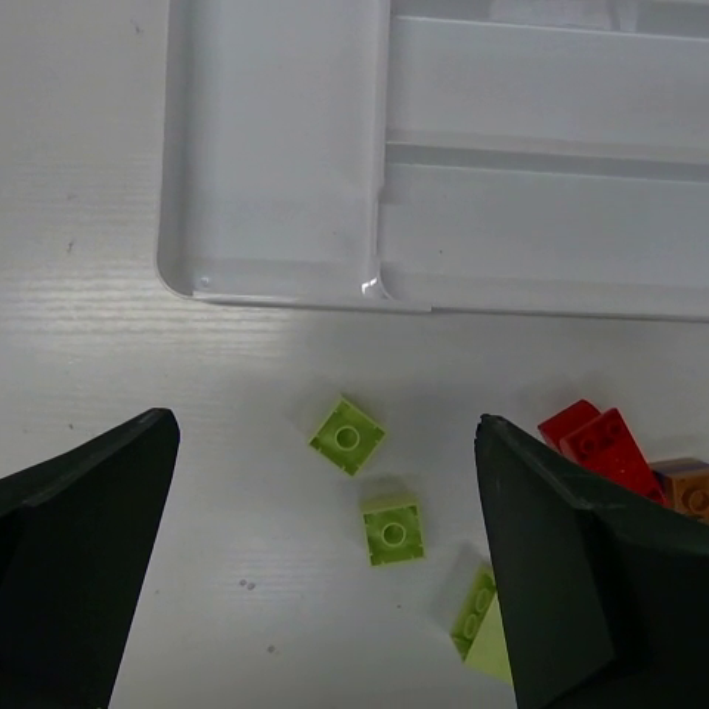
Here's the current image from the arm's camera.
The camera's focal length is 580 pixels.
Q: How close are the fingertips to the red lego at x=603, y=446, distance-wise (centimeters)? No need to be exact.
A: 21 cm
